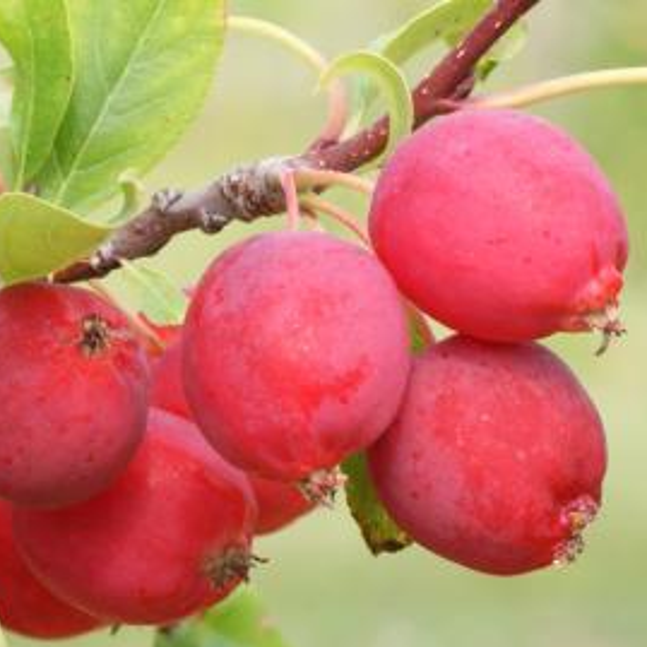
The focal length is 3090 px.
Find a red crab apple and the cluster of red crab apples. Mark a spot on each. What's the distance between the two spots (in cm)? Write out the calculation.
Red crab apple: pixel (294, 354), depth ≈ 38.3 cm
Cluster of red crab apples: pixel (217, 407), depth ≈ 38.6 cm
Difference across the image ≈ 1.2 cm
Depth difference = 38.6 − 38.3 = 0.3 cm
Straight-line distance = √(difference across the image² + depth difference²) = √(1.2² + 0.3²) = 1.2 cm
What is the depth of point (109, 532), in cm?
43.2
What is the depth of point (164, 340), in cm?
47.2
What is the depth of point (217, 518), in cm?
43.5
